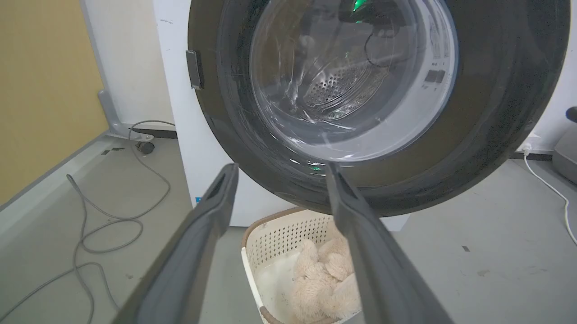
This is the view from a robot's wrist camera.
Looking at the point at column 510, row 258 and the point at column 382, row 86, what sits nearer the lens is the point at column 382, row 86.
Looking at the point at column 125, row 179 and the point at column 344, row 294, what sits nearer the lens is the point at column 344, row 294.
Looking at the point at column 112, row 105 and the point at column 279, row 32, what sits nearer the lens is the point at column 279, row 32.
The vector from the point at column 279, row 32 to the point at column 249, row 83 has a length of 11cm.
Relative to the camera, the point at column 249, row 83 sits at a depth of 42cm.
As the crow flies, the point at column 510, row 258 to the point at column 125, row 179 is 137cm.
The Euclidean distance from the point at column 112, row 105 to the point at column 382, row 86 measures 111cm.
